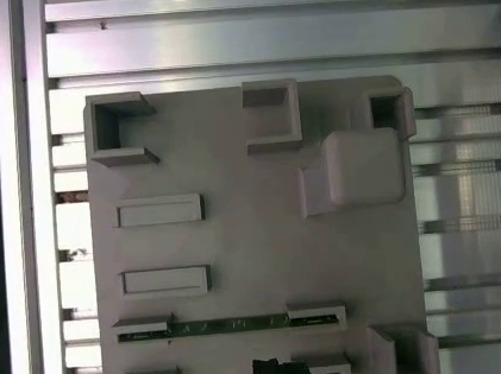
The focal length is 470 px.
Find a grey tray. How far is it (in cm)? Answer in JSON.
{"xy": [229, 185], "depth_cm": 31.4}
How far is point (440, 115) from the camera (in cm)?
32.8
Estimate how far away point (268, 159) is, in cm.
31.5
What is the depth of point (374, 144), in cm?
17.8
